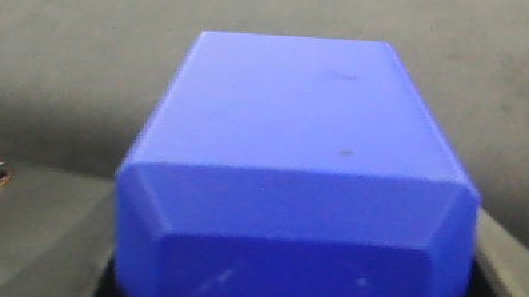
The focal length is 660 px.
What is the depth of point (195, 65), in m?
0.129
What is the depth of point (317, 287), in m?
0.081
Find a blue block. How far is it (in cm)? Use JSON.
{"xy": [293, 185], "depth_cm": 8.6}
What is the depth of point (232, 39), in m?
0.149
